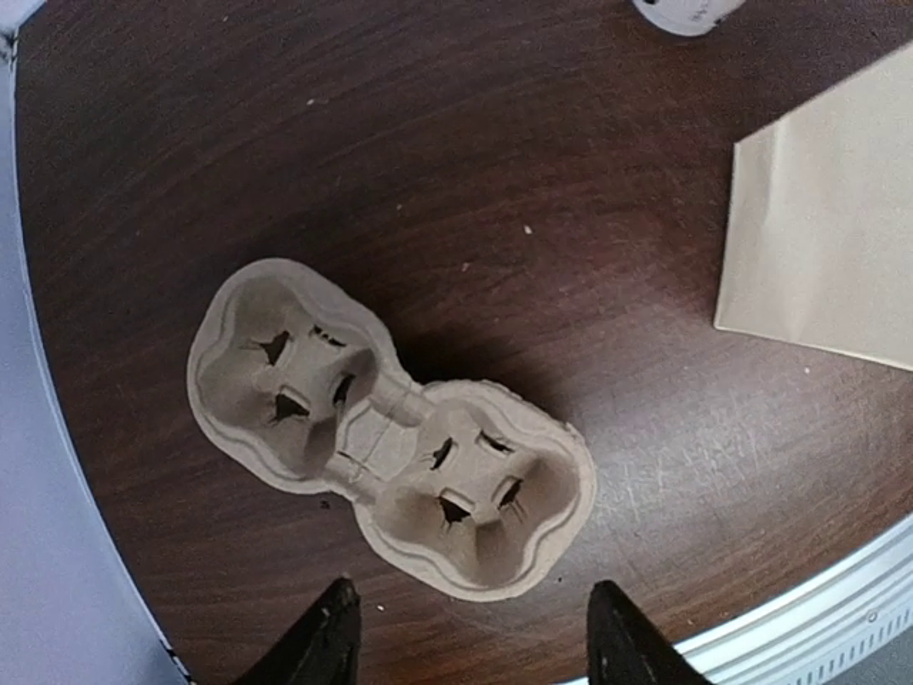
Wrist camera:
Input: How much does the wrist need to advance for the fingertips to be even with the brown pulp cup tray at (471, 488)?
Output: 14.6 centimeters
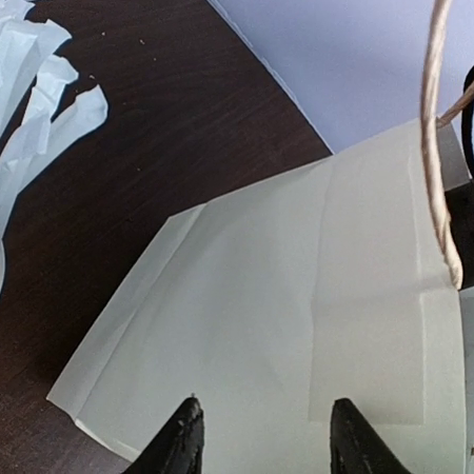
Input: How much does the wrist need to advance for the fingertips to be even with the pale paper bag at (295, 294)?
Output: 6.5 centimeters
